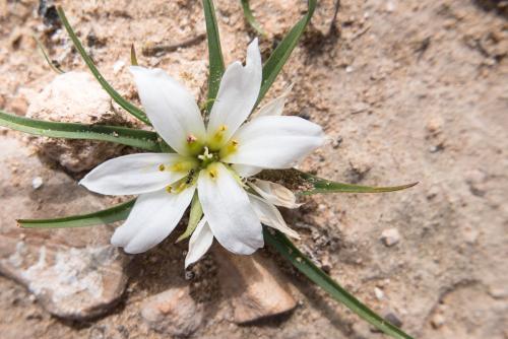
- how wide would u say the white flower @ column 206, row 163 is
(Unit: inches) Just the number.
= 1.4
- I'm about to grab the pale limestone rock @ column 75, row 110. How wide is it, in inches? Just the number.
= 0.6
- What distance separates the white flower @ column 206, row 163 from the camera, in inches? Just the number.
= 4.5
